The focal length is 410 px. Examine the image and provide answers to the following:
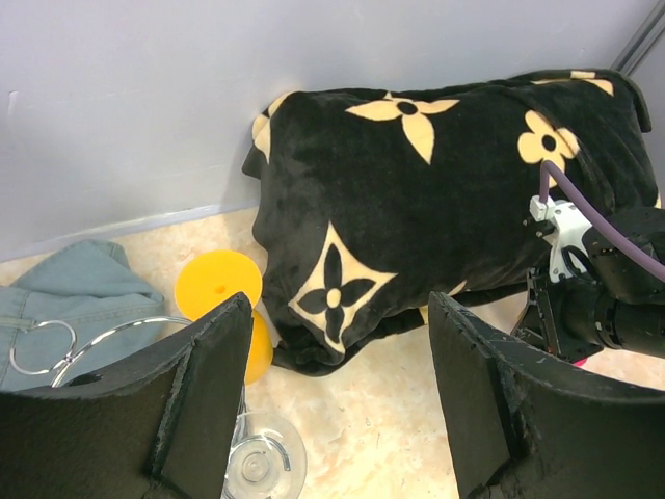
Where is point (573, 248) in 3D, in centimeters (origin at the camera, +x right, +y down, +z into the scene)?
(22.3, -0.1, 38.2)

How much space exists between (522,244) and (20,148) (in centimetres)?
65.2

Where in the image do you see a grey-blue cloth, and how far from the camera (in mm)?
(84, 292), 548 mm

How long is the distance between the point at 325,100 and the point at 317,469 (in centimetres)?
47.0

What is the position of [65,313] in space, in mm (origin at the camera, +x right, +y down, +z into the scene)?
(-355, 83, 525)

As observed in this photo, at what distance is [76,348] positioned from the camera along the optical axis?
512 millimetres

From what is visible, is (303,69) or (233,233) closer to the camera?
(303,69)

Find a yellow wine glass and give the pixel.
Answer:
[220,286]

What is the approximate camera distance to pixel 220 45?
0.479 metres

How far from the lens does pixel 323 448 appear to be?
0.511m

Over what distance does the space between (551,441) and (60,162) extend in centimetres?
62.6

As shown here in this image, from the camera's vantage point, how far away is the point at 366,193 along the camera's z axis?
0.489m

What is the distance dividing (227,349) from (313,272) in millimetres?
386

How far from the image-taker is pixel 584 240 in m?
0.320

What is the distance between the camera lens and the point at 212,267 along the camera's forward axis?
36.4 centimetres

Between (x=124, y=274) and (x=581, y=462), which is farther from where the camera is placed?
(x=124, y=274)

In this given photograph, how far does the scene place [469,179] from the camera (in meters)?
0.509

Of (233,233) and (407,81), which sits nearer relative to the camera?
(407,81)

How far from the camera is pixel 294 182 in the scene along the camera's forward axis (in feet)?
1.696
